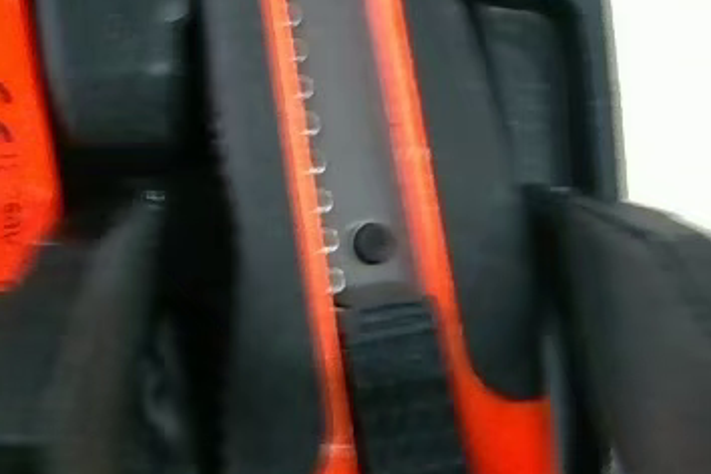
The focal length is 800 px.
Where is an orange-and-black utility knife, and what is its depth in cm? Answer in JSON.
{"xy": [388, 470], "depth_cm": 8.9}
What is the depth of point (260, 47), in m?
0.098
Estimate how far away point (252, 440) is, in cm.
8.9
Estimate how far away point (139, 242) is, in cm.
9.6
